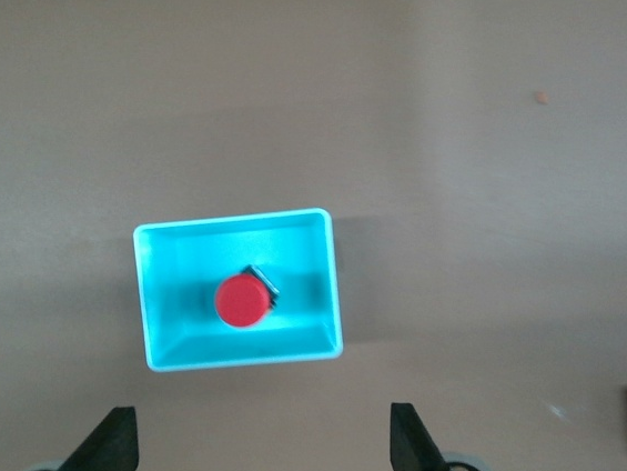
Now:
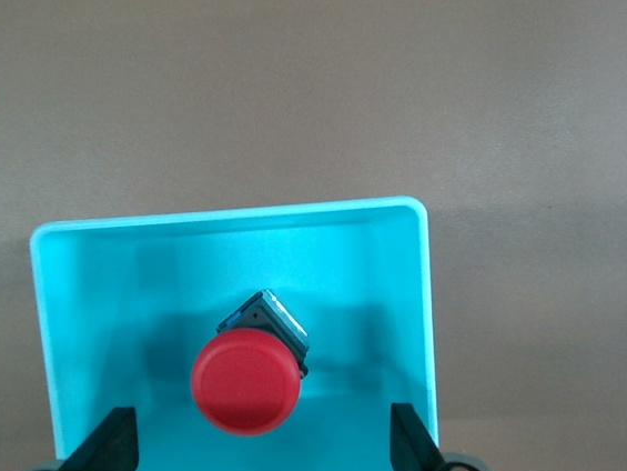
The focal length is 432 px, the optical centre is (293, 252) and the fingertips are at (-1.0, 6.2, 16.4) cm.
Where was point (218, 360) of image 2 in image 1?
[227, 288]
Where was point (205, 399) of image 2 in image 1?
[221, 308]
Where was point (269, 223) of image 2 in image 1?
[254, 226]
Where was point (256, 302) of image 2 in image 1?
[248, 269]
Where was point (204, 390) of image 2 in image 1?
[221, 304]
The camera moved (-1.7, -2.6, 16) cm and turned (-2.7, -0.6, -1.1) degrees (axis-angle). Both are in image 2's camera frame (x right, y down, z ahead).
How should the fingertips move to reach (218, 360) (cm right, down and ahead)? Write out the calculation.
Same point in image 1: (227, 288)
Lens distortion: small
Without the rotation = (227, 288) rotated by (2.7, 0.6, 1.1) degrees = (231, 266)
Parallax in y = 266 - 360 = -94 px
Pixels from centre = 266 - 252 = 14 px
Depth = (focal length * move down - pixels from centre * move ahead) / parallax = (432 * (-2.6) - 14 * 16) / (-94) = (-1123.2 - 224) / (-94) = -1347.2 / (-94) = 14.3 cm
Right of the camera = (x - centre x) * depth / focal length = (218 - 293) * 14.3 / 432 = -2.5 cm
Down from the camera = (y - centre y) * depth / focal length = (360 - 252) * 14.3 / 432 = 3.6 cm
From the fingertips = (right, down, depth) - fingertips = (-2.5, 3.6, 14.3) - (-1.0, 6.2, 16.4) = (-1.5, -2.6, -2.1) cm
Would the fingertips close on that exact spot? no
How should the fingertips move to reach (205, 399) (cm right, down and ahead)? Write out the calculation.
Same point in image 1: (221, 308)
Lens distortion: small
Without the rotation = (221, 308) rotated by (2.7, 0.6, 1.1) degrees = (225, 286)
Parallax in y = 286 - 399 = -113 px
Pixels from centre = 286 - 252 = 34 px
Depth = (focal length * move down - pixels from centre * move ahead) / parallax = (432 * (-2.6) - 34 * 16) / (-113) = (-1123.2 - 544) / (-113) = -1667.2 / (-113) = 14.8 cm
Right of the camera = (x - centre x) * depth / focal length = (205 - 293) * 14.8 / 432 = -3.0 cm
Down from the camera = (y - centre y) * depth / focal length = (399 - 252) * 14.8 / 432 = 5.0 cm
From the fingertips = (right, down, depth) - fingertips = (-3.0, 5.0, 14.8) - (-1.0, 6.2, 16.4) = (-2.0, -1.2, -1.6) cm
Would the fingertips close on that exact spot? maybe
